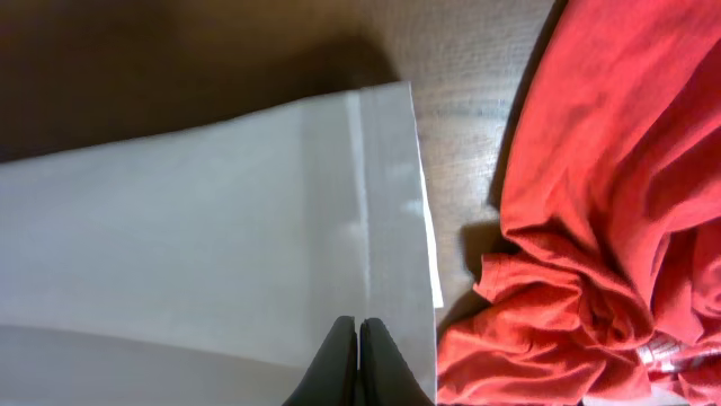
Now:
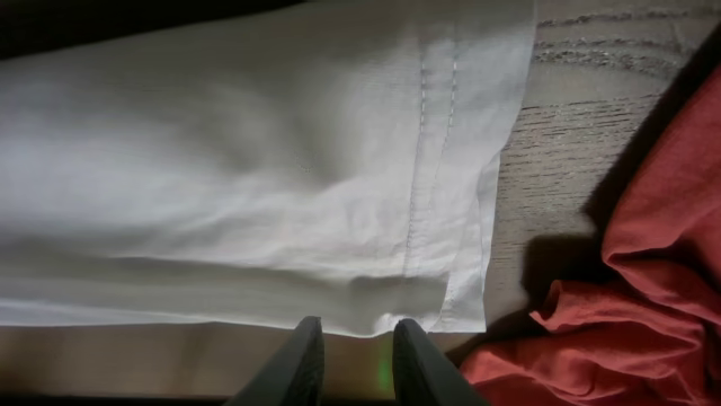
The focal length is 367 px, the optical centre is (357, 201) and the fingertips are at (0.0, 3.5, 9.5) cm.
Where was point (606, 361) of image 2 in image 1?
[531, 317]
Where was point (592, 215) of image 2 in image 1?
[494, 206]
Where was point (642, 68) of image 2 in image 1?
[488, 113]
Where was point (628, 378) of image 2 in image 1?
[555, 334]
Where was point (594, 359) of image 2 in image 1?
[523, 318]
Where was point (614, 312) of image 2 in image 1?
[520, 272]
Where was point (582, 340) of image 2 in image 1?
[511, 301]
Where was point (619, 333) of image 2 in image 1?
[531, 291]
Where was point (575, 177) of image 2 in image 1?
[474, 180]
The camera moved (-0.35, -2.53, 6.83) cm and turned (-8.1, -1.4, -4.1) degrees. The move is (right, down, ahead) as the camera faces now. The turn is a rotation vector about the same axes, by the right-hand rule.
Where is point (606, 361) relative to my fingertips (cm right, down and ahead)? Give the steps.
Match in image 1: (531, 317)
Lens distortion: small
Corrected for the turn = (531, 317) rotated by (8.1, 1.4, 4.1) degrees = (529, 275)
Shift in y = 275 - 361 = -86 px
Pixels from centre = 275 - 201 = 74 px
Depth = (focal length × move down - pixels from centre × move ahead) / shift = (367 × (-2.53) - 74 × 6.83) / (-86) = (-928.51 - 505.42) / (-86) = -1433.93 / (-86) = 16.7 cm
Right of the camera ≈ 11.5 cm
Down from the camera ≈ 7.3 cm
Offset = (right, down, depth) - fingertips = (11.5, 7.3, 16.7) - (0.0, 3.5, 9.5) = (11.5, 3.8, 7.2) cm
Would closing now pinch that exact spot? no
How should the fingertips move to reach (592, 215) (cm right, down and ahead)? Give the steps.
Match in image 1: (494, 206)
Lens distortion: small
Corrected for the turn = (494, 206) rotated by (8.1, 1.4, 4.1) degrees = (506, 164)
Shift in x = 506 - 592 = -86 px
Pixels from centre = 506 - 357 = 149 px
Depth = (focal length × move right - pixels from centre × move ahead) / shift = (367 × (-0.35) - 149 × 6.83) / (-86) = (-128.45 - 1017.67) / (-86) = -1146.12 / (-86) = 13.3 cm
Right of the camera = (x - centre x) × depth / focal length = (592 - 357) × 13.3 / 367 = 8.5 cm
Down from the camera = (y - centre y) × depth / focal length = (215 - 201) × 13.3 / 367 = 0.5 cm
Offset = (right, down, depth) - fingertips = (8.5, 0.5, 13.3) - (0.0, 3.5, 9.5) = (8.5, -3.0, 3.8) cm
Would closing now pinch that exact spot? no
